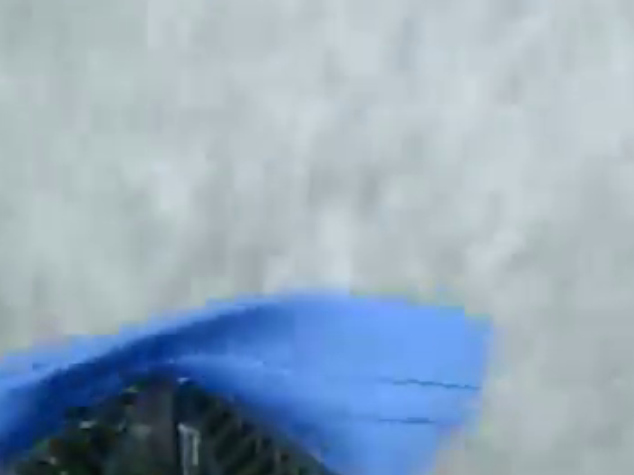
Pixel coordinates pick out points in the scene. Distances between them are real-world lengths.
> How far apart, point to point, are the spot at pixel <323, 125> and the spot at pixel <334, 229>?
0.018 m
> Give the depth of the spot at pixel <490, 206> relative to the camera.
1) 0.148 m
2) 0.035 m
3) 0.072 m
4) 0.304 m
1
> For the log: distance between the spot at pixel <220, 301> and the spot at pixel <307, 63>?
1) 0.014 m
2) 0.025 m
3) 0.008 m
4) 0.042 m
4
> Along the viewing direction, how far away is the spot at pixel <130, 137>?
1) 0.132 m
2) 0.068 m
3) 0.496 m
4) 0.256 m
1
